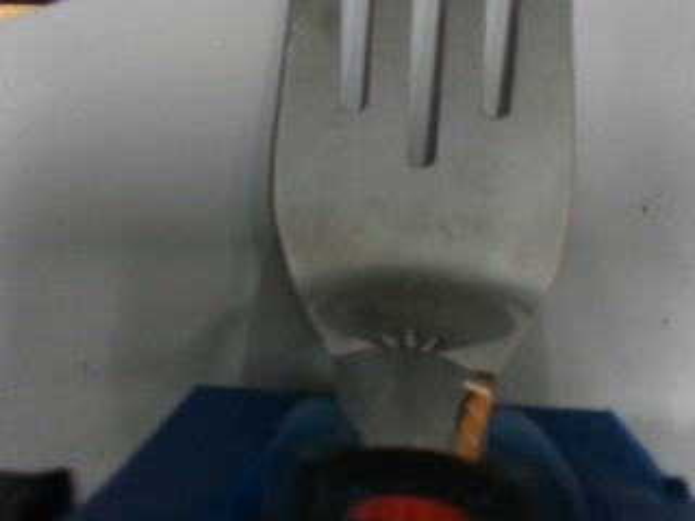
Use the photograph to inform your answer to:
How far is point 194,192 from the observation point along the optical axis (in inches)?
3.82

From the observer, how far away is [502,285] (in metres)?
0.083

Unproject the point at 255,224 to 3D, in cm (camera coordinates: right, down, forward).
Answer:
(-1.5, -0.5, 9.5)

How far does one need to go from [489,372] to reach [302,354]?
0.087ft

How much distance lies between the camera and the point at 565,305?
0.092 metres

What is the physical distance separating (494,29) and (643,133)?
1.06 inches

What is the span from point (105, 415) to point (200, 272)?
2.3 centimetres

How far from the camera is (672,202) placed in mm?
94

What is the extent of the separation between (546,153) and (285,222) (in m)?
0.035

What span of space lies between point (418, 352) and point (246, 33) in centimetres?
5.8

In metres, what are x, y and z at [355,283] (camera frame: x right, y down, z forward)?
(0.000, 0.003, 0.083)

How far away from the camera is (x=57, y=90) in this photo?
0.333ft

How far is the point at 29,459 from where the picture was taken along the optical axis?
0.293 feet

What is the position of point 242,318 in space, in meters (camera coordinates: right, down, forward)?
(-0.016, 0.008, 0.092)

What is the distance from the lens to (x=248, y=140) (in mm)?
99

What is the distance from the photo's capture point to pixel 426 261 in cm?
8.4

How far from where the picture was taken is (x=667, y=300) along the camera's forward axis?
9.1cm
